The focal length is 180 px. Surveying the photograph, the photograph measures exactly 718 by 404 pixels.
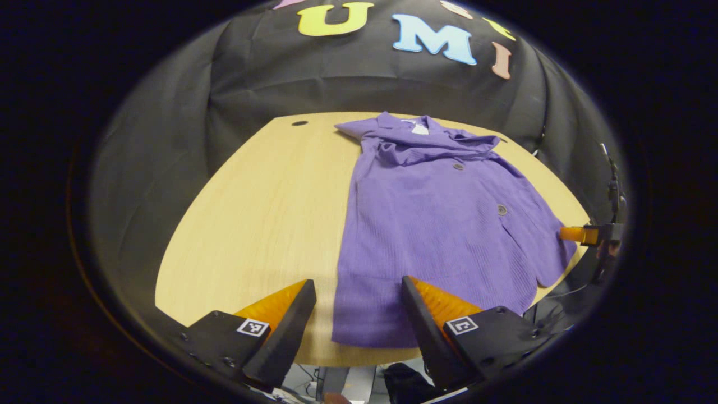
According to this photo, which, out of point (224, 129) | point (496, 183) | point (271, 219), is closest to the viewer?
point (271, 219)

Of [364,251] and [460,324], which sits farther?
[364,251]

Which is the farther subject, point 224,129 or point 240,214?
point 224,129

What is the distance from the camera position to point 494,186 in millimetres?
295

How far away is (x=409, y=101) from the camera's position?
64.1 centimetres

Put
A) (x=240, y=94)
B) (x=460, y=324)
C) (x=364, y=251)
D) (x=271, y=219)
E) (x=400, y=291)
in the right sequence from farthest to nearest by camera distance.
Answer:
(x=240, y=94), (x=271, y=219), (x=364, y=251), (x=400, y=291), (x=460, y=324)

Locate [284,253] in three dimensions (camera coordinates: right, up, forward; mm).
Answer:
(-89, -64, 195)

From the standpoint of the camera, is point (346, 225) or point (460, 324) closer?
point (460, 324)

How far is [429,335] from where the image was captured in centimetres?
6.6

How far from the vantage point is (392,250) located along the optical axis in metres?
0.197

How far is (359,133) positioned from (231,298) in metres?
0.438

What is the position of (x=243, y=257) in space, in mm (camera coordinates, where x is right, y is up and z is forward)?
(-144, -72, 183)

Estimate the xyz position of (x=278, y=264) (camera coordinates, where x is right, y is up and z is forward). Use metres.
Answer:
(-0.092, -0.076, 0.183)

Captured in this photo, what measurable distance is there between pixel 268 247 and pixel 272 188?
0.441 feet

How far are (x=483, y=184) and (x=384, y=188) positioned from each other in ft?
0.714

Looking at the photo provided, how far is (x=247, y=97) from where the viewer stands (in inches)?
23.21

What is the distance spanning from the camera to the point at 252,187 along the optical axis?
0.939ft

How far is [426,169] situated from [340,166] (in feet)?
0.551

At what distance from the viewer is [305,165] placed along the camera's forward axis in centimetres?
34.3

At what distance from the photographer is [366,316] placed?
0.139 metres

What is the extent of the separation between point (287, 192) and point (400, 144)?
0.842ft

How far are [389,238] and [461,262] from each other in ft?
0.320

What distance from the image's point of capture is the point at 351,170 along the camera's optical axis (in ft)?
1.080
